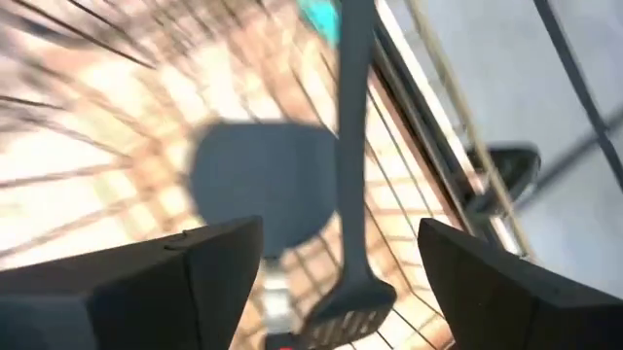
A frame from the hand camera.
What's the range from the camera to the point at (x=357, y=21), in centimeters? ~16.7 centimeters
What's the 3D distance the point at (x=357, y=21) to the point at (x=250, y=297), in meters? ~0.227 meters
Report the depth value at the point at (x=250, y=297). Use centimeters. ~27.1 centimeters
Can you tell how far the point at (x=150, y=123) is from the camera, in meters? ~0.247 meters
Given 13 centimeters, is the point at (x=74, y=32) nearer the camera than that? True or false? false
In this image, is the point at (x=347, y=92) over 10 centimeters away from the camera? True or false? true
